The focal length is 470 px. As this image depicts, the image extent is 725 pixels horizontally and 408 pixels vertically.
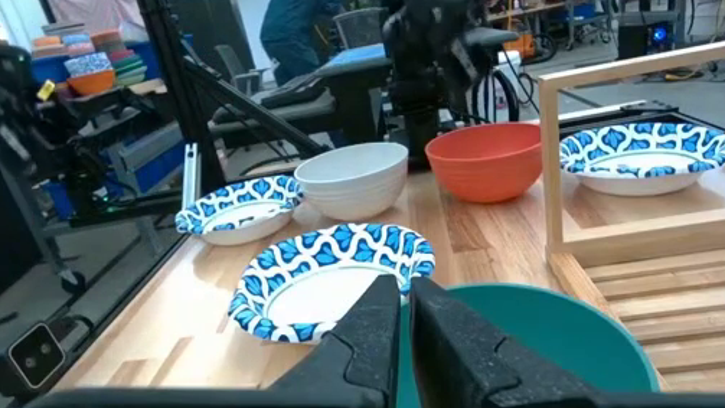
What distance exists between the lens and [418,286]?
0.096m

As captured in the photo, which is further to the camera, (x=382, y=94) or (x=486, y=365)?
(x=382, y=94)

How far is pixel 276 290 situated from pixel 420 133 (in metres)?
0.393

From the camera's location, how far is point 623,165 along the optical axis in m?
0.580

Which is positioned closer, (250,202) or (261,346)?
(261,346)

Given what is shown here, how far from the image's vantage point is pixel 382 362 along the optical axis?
0.065 m

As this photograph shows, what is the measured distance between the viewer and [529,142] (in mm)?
611

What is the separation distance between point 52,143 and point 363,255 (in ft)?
2.078

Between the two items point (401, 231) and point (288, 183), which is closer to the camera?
point (401, 231)

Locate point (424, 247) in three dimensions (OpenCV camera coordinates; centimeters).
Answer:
(5.5, 3.8, 40.9)

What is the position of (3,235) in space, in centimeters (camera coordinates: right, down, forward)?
(-243.8, 21.6, 312.6)

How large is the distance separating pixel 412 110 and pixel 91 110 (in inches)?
23.42

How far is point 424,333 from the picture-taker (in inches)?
3.31

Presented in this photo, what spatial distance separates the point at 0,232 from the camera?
122.21 inches

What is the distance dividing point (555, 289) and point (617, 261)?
68 mm

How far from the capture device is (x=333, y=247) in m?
0.486

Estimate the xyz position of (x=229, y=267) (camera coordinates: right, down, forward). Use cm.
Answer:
(-15.9, 7.6, 55.7)

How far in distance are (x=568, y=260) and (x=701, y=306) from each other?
0.315 ft

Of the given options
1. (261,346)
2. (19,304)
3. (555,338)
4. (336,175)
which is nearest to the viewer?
(555,338)

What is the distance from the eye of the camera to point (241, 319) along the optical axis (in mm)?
350

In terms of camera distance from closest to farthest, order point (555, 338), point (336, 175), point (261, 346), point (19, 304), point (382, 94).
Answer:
1. point (555, 338)
2. point (261, 346)
3. point (336, 175)
4. point (382, 94)
5. point (19, 304)

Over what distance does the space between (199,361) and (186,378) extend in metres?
0.021

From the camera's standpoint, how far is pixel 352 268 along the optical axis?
0.469 metres
